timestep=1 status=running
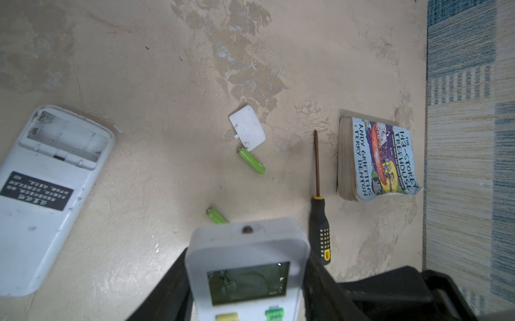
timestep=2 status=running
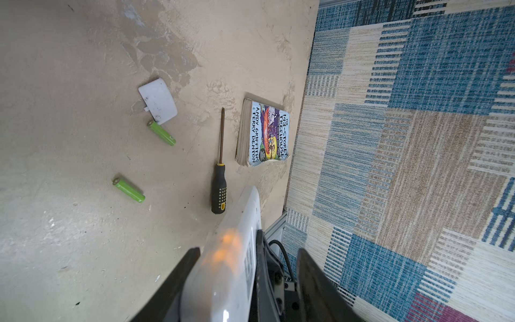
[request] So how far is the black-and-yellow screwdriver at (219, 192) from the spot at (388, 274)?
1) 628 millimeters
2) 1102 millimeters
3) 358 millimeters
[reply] 1
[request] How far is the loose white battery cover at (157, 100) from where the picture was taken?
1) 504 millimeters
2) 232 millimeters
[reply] 2
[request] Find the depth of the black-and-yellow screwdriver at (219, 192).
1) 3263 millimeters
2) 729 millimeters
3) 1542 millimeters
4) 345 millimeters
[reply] 4
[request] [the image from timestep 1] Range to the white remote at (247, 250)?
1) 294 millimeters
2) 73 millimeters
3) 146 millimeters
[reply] 2
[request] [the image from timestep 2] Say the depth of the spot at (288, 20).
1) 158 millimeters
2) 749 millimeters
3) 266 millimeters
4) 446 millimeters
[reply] 4
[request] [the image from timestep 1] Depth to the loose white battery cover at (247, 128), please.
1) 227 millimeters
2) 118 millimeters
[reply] 1
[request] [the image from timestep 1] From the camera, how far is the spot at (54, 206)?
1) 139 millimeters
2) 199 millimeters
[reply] 1
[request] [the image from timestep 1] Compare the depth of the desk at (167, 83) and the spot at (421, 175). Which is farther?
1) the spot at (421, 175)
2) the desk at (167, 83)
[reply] 1
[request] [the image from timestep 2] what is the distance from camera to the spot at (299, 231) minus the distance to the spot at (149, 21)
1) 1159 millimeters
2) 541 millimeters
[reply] 2
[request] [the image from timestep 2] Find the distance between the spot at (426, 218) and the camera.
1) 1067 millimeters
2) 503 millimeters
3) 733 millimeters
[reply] 2
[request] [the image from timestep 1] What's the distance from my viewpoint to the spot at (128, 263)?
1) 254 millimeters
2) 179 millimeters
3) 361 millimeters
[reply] 2
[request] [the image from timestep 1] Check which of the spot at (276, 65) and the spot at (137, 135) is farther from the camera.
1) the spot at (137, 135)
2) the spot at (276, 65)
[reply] 2
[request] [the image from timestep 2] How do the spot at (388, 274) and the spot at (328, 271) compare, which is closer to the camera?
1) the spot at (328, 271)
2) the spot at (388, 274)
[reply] 2
